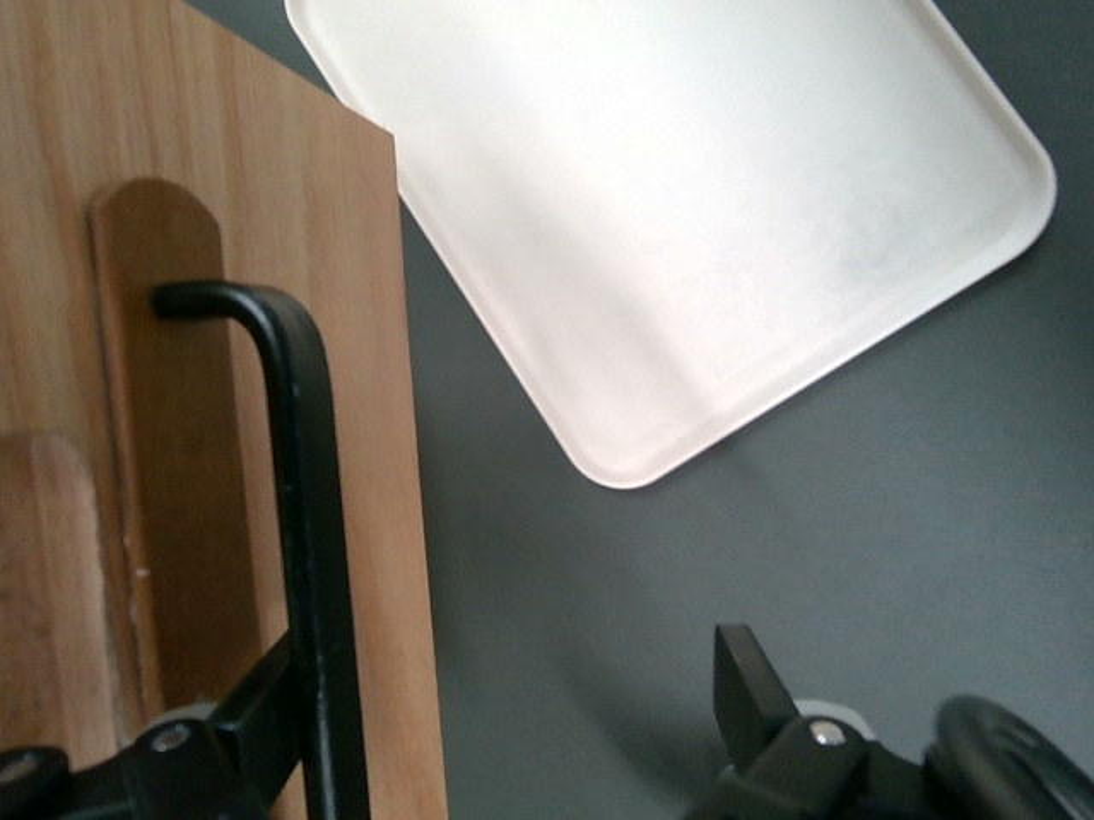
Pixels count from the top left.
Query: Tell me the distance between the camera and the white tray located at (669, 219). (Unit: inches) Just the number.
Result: 14
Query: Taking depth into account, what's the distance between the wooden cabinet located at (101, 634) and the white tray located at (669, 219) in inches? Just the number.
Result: 12
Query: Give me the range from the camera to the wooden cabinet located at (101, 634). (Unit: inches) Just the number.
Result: 5
